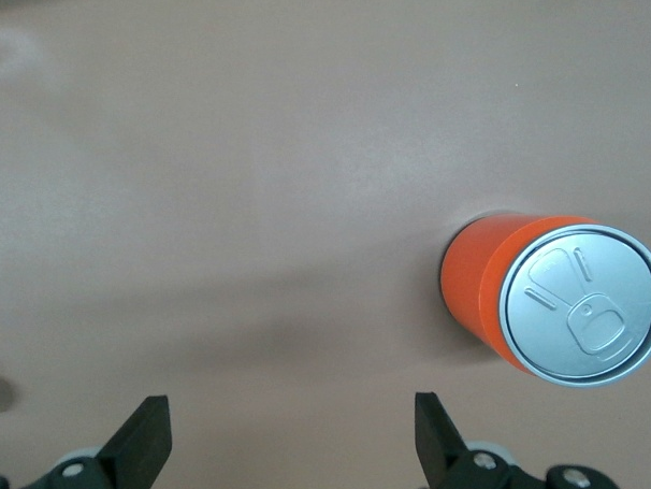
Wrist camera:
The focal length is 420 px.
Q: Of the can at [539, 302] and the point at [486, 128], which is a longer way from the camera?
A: point at [486, 128]
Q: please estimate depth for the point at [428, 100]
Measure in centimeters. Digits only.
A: 60.2
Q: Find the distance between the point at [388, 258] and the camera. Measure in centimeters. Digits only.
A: 62.2
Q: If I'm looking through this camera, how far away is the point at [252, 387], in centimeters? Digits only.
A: 64.5
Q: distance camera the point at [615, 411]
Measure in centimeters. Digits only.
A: 63.1
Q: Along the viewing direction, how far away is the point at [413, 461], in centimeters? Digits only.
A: 64.7
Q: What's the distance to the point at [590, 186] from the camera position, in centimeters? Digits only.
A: 60.4
